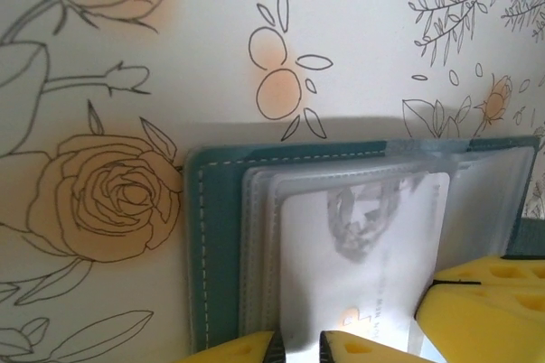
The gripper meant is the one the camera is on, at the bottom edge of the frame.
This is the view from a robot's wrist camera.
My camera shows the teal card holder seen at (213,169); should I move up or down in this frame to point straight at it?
up

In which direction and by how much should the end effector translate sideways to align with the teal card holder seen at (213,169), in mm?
19 left

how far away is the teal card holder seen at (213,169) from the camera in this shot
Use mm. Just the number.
75

